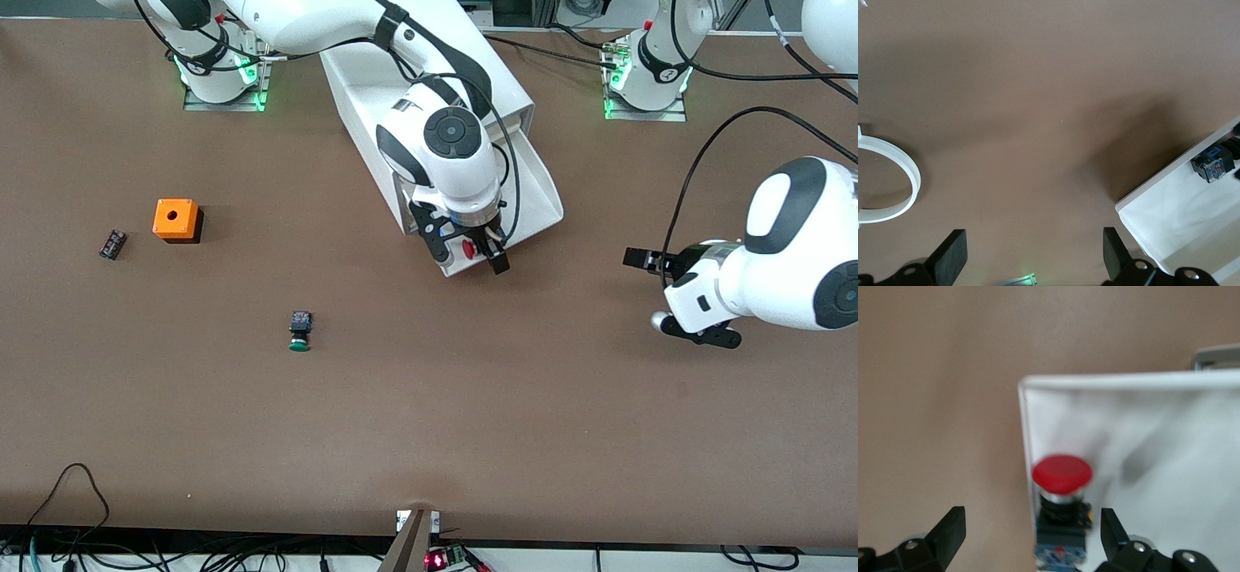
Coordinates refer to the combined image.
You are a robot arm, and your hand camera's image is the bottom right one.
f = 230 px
Where does the red cap at (1062, 474) sit relative to the end effector, in its frame, along all three axes? In meters, please. Use a full sentence.
Relative to the gripper's fingertips, the red cap at (1062, 474) is positioned 0.021 m to the right, 0.022 m up and 0.021 m forward.

